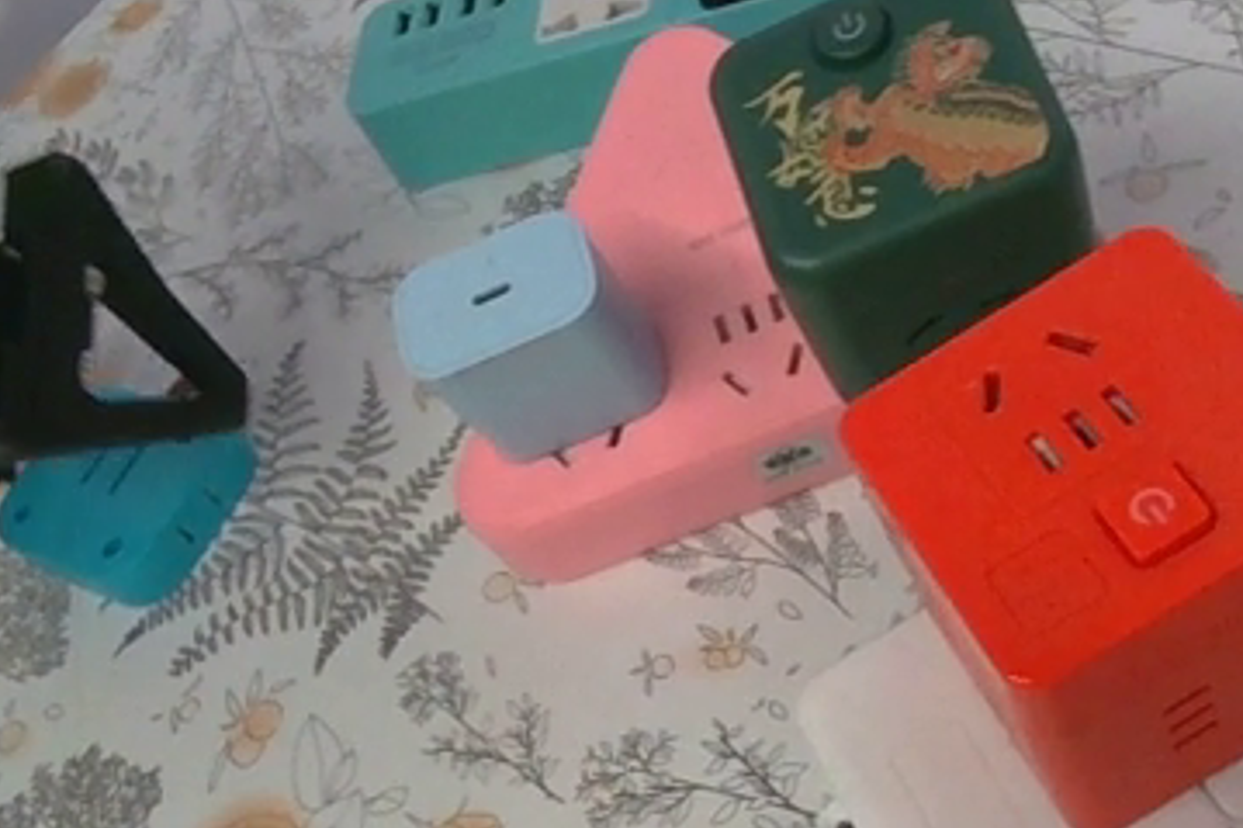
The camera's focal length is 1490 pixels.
Which way should the dark green cube plug slide to get farther from the centre of the photo, right or left?
Right.

If a divider is placed between the dark green cube plug and the light blue charger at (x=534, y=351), on which side of it in the image does the light blue charger end up, right or left?
Left.

